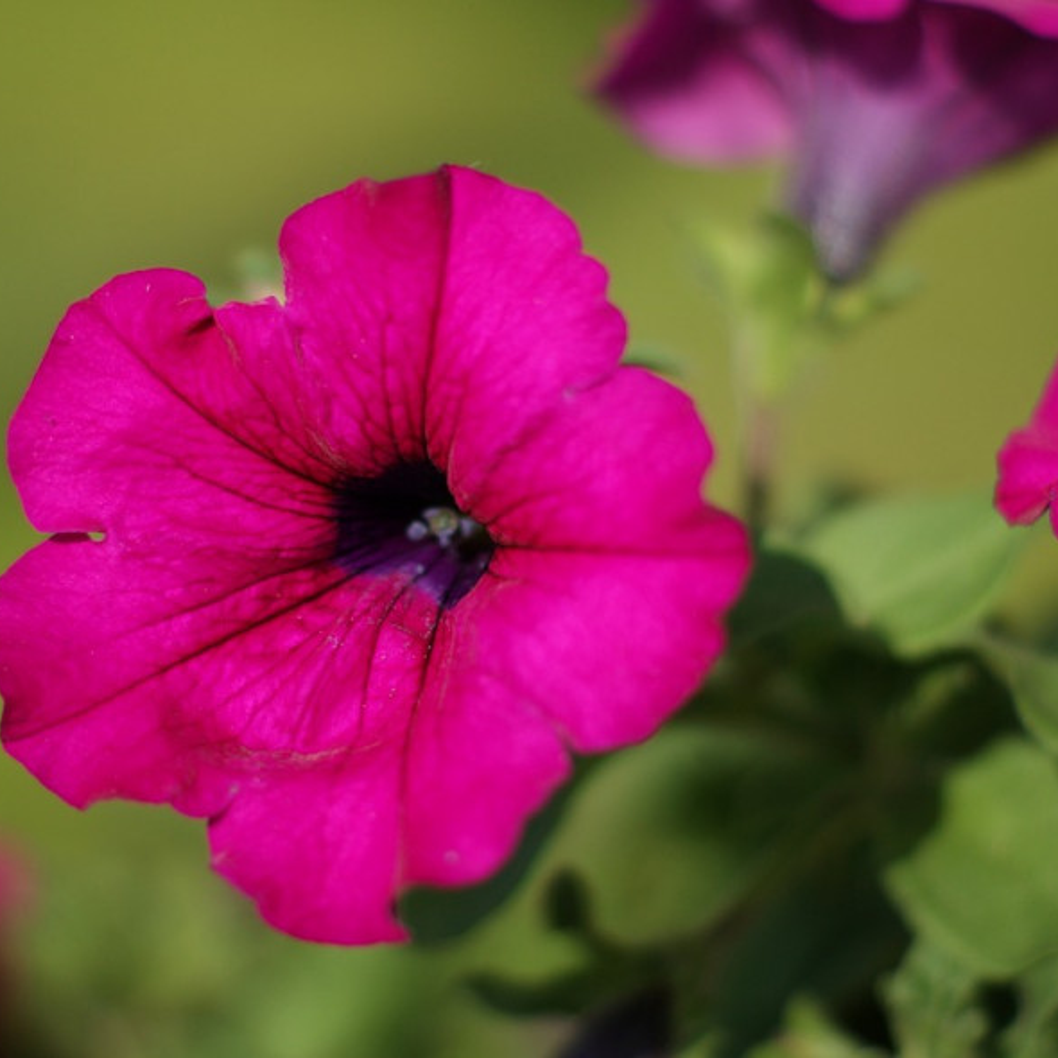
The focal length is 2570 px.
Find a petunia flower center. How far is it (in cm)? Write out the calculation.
Position in the image: (411, 531)
Edges: (338, 494), (485, 567)
Size in the image = sqrt((485 - 338)^2 + (567 - 494)^2) = 164 px
Real size ≈ 1.5 cm
Depth = focal length * real size / size in the image = 2570 * 1.5 / 164 = 23.5 cm
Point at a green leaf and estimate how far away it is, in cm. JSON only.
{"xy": [1044, 883], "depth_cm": 23.2}
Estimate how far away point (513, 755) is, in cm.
19.9
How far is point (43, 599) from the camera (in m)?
0.211
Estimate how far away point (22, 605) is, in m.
0.210
